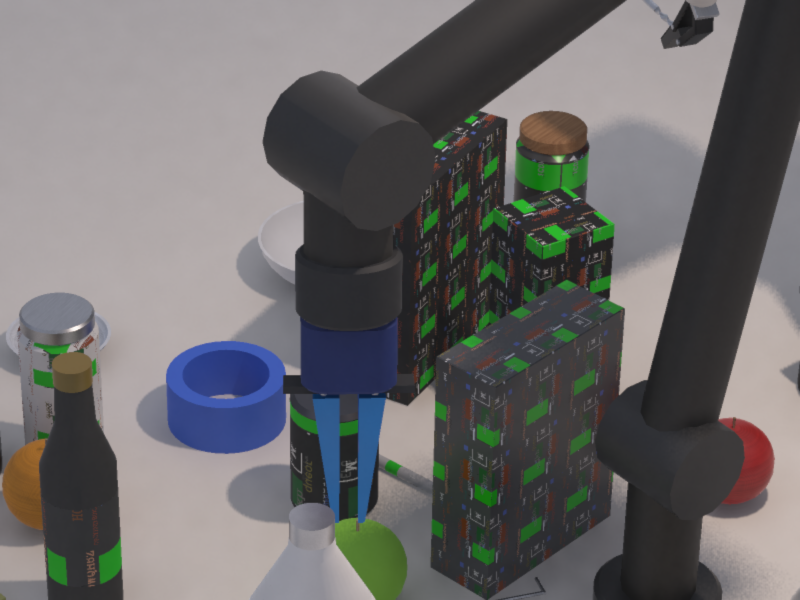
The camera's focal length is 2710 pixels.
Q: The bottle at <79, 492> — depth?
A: 2.07 metres
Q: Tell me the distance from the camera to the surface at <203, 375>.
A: 2.39 metres
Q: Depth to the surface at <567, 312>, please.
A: 2.15 metres
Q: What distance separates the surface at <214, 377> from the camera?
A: 2.40 metres
